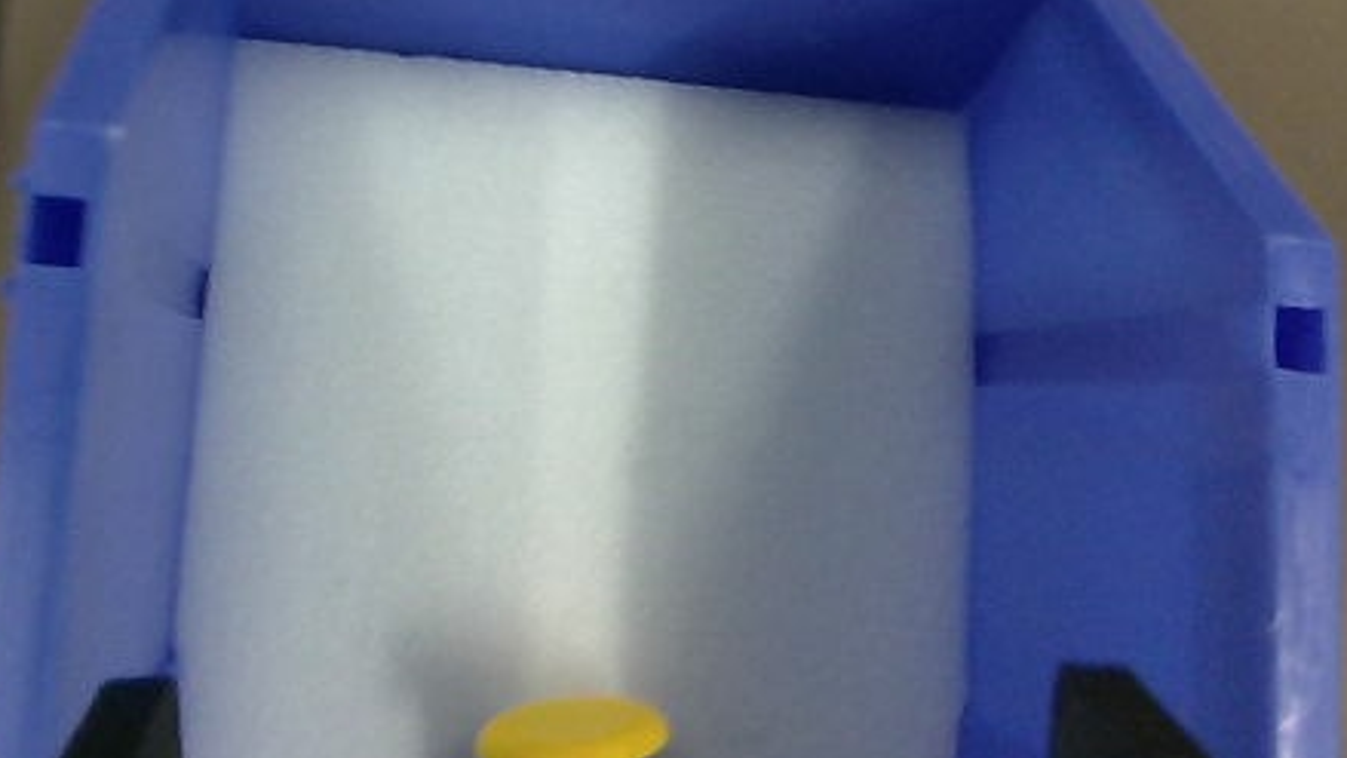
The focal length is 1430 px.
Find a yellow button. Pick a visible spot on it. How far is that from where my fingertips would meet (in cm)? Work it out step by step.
Where the fingertips would meet: pixel (608, 704), depth ≈ 16.0 cm
Yellow button: pixel (575, 744), depth ≈ 28.1 cm
Ahead = object depth - fingertip depth = 28.1 - 16.0 = 12.1 cm
Right of the fingertips ≈ 0.2 cm
Down from the fingertips ≈ 5.1 cm
Distance = √(ahead² + right² + down²) = √(12.1² + 0.2² + 5.1²) = 13.1 cm
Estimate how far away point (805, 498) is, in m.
0.319
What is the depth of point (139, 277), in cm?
24.1
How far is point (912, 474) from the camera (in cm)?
32.1
